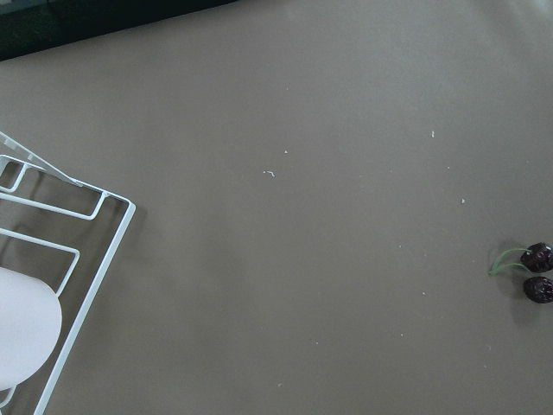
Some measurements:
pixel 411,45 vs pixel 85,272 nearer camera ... pixel 85,272
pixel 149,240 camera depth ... 36.2 centimeters
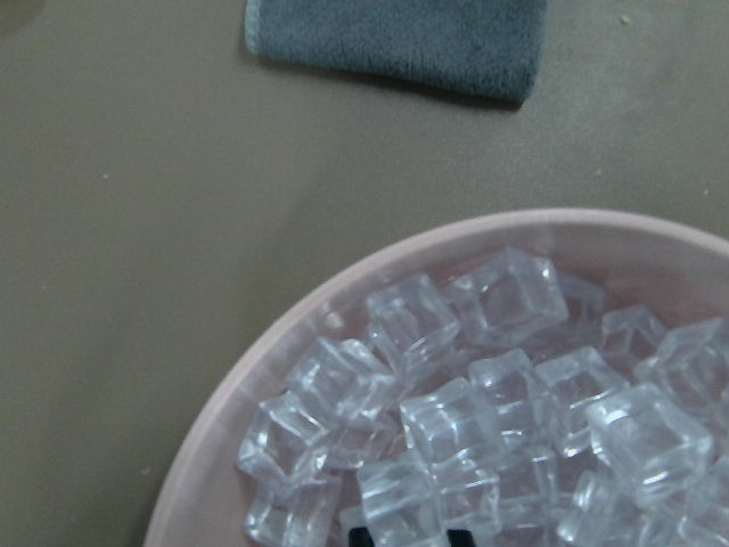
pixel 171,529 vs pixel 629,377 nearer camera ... pixel 171,529
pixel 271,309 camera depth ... 22.2 centimeters
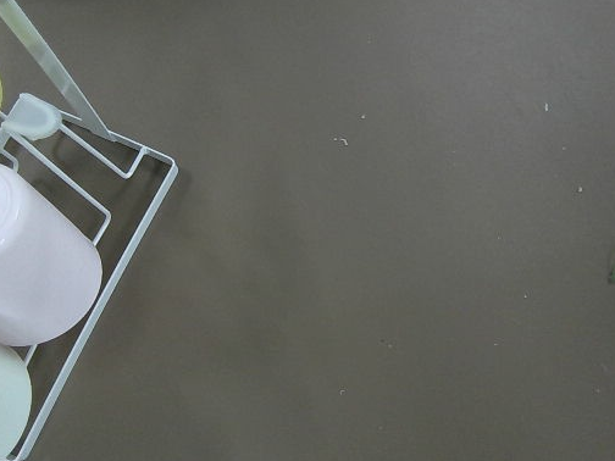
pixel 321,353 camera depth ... 39.4 centimeters
